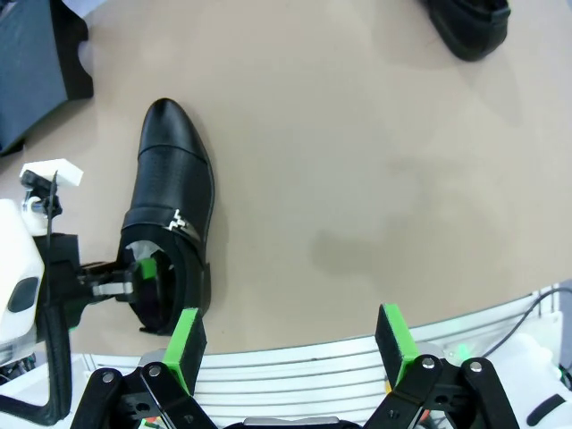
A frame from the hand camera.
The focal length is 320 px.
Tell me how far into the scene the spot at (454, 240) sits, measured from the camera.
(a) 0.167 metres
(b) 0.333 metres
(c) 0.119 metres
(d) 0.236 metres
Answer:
b
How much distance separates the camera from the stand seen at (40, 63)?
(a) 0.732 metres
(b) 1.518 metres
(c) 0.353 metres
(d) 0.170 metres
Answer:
c
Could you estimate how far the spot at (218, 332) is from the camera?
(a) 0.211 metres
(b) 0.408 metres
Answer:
b
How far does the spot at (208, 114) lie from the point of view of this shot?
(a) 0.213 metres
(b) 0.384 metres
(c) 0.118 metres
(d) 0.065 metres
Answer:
b
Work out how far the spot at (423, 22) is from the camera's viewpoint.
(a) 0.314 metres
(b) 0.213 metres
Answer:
a
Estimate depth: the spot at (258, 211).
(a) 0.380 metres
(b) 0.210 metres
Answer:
a
